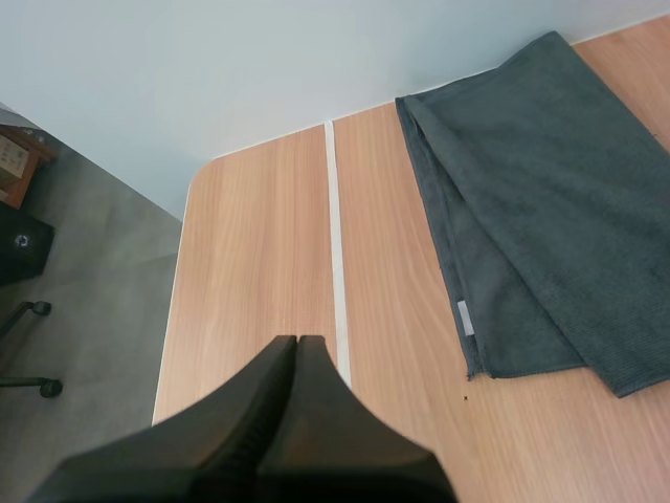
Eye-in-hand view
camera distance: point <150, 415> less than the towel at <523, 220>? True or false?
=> false
